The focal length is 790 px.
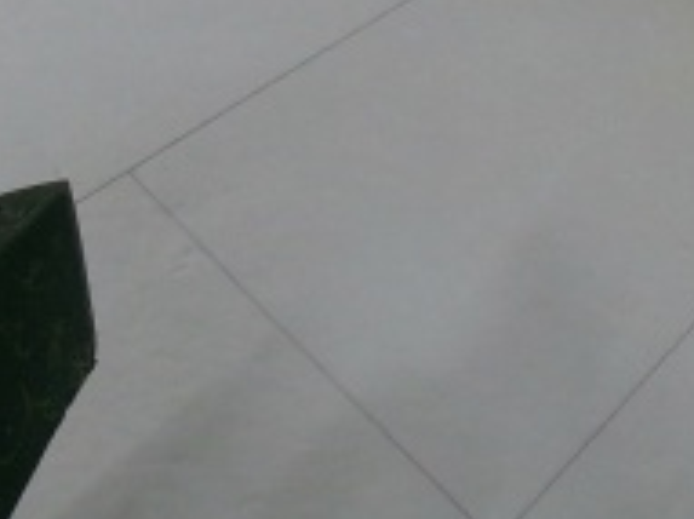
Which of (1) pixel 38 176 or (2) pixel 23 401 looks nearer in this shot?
(2) pixel 23 401

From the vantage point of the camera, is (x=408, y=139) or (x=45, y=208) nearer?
(x=45, y=208)

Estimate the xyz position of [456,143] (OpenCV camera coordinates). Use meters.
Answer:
(0.022, -0.023, 0.157)

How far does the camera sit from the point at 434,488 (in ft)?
0.398

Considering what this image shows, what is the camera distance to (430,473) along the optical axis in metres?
0.122

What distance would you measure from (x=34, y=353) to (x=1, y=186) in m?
0.073

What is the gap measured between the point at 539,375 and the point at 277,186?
58mm

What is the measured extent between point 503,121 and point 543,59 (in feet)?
0.069

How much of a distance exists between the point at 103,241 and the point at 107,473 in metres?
0.041

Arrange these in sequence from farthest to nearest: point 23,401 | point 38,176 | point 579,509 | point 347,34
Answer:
point 347,34 → point 38,176 → point 579,509 → point 23,401

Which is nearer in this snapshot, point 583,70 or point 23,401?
point 23,401

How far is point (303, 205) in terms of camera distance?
146 mm

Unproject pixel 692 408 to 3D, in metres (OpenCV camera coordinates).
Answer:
(0.059, 0.025, 0.131)

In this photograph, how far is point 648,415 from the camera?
5.10 inches

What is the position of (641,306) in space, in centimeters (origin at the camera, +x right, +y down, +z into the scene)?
(5.4, 0.9, 14.1)

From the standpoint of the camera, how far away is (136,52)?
16.4 centimetres

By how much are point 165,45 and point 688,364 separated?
0.119 metres

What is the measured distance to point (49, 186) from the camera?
0.297 feet

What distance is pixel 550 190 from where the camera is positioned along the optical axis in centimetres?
15.2

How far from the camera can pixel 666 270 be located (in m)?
0.145

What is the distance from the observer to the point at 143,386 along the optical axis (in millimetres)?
126

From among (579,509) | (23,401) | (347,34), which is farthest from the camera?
(347,34)

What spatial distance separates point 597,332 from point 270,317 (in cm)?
5.7
